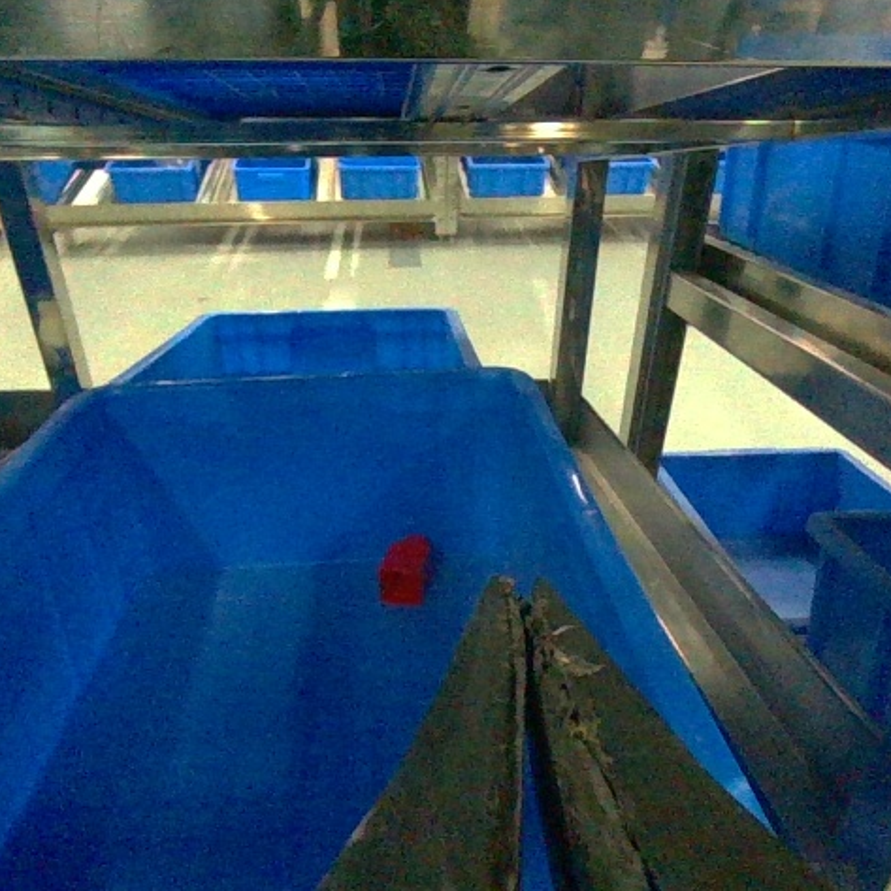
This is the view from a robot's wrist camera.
Would a robot that picked up the small glossy red plastic block near <405, 575> and carried it to the box near <306, 343> need to move it farther from the camera or closer to the camera?
farther
Robot gripper fingers open to 8.4 centimetres: is the small glossy red plastic block near <405, 575> narrow enough to fit between them? (Y/N)
Y
If the small glossy red plastic block near <405, 575> were slid to the box near <306, 343>, which way would it move in the image, down or up?
up
Does the box near <306, 343> have to shift right or left so it's in the horizontal middle of the photo?
right
